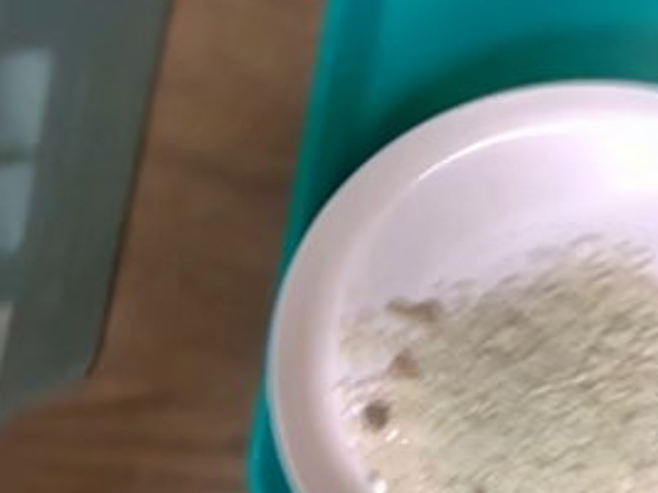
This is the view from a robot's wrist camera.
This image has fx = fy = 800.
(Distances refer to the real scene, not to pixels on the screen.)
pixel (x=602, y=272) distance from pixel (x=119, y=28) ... 6.3 inches
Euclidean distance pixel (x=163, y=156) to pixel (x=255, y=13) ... 2.3 inches
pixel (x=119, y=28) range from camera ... 9.4 inches
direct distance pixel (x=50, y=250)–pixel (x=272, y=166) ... 2.9 inches
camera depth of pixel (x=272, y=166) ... 10.4 inches
